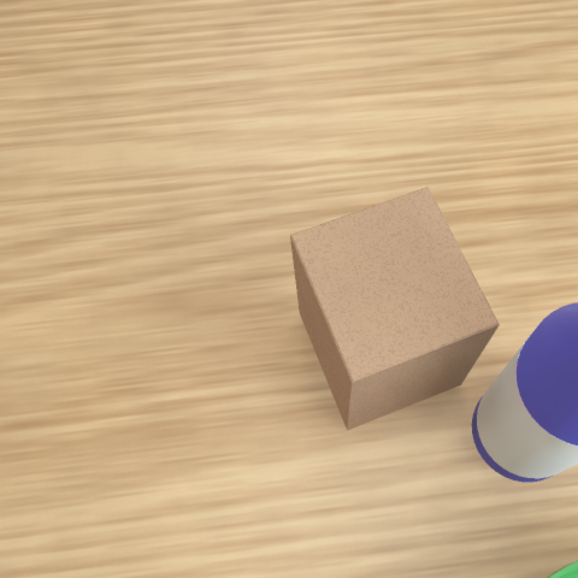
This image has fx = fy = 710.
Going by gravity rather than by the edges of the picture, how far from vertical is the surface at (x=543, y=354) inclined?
approx. 23 degrees
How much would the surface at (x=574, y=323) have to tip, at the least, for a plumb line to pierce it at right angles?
approx. 67 degrees
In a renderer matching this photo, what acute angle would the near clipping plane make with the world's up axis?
approx. 67 degrees
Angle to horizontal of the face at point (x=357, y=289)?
approx. 0 degrees
